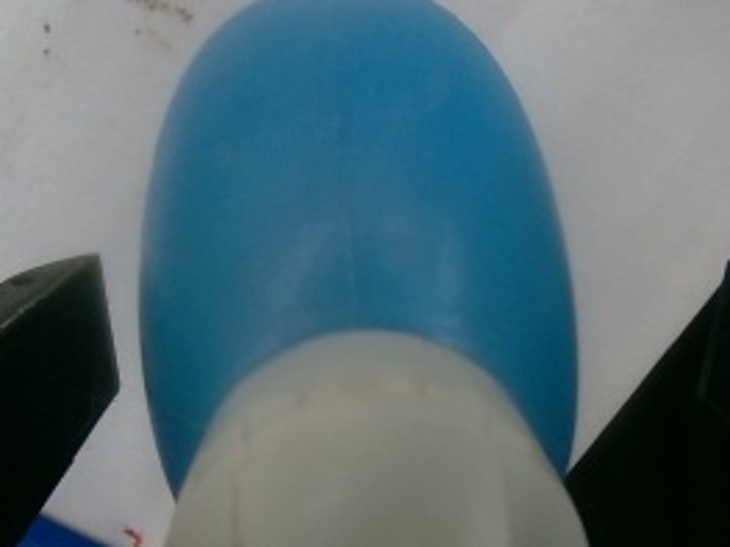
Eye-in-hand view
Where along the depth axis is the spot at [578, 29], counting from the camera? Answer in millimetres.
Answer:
210 millimetres.
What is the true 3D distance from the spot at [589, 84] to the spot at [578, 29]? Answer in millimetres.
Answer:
20 millimetres.
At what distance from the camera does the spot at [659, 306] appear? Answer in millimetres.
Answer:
243 millimetres.
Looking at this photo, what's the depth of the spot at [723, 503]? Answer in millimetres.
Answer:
284 millimetres.
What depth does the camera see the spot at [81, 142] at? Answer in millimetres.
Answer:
216 millimetres.
